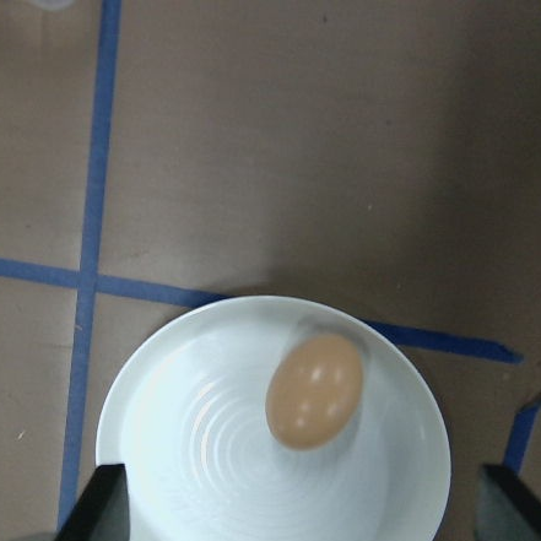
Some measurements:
Q1. Report the point-to-point distance between the blue tape near [87, 276] and the plate near [237, 509]. [mm]
A1. 152

Q2. the brown egg near [314, 395], width
[mm]
A2. 40

Q3. checking depth order, the brown egg near [314, 395] or the plate near [237, 509] nearer the camera?
A3. brown egg

